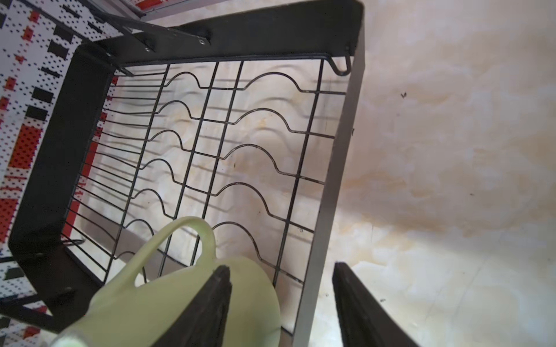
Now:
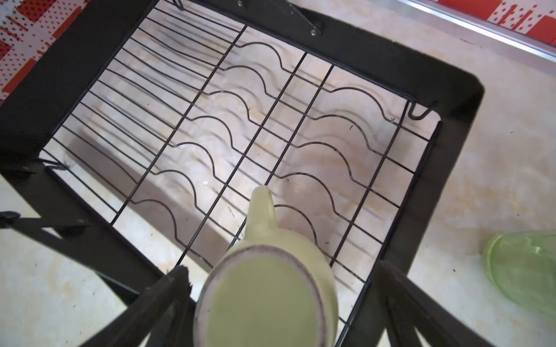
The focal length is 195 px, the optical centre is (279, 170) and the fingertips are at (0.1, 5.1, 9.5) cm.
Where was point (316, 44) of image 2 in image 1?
[220, 50]
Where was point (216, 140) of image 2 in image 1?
[168, 177]
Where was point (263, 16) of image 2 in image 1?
[174, 48]
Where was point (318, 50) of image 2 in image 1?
[224, 53]
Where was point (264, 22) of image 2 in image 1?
[176, 54]
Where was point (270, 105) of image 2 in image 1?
[197, 127]
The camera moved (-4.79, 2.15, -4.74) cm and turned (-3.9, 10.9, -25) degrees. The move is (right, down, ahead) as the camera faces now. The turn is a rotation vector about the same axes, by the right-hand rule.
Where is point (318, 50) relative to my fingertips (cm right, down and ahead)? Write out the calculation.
Match in image 1: (224, 53)
Lens distortion: small, but non-square pixels can throw off triangulation
Estimated depth: about 22.6 cm
Right of the camera: about 4.5 cm
Down from the camera: about -13.1 cm
Offset = (right, down, depth) - fingertips = (4.5, -13.1, 22.6) - (0.1, 5.1, 9.5) = (4.4, -18.2, 13.1) cm
Would the fingertips close on that exact spot? no
